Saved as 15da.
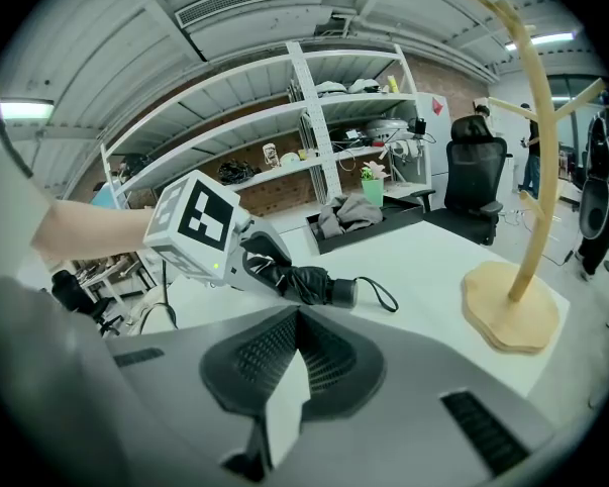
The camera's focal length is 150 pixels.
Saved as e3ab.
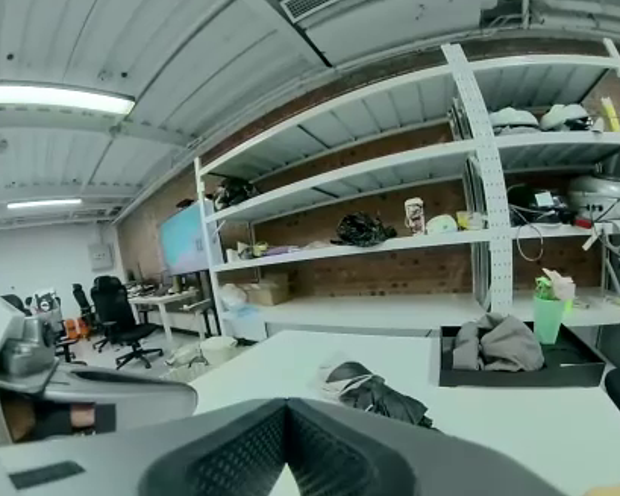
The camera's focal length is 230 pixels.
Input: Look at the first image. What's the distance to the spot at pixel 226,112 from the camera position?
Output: Looks like 118.1 cm.
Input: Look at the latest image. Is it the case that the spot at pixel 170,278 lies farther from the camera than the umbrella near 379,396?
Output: yep
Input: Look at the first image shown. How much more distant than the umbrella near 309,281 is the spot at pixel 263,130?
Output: Around 93.9 cm deeper.
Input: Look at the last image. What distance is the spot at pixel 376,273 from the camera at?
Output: It's roughly 182.6 cm from the lens.
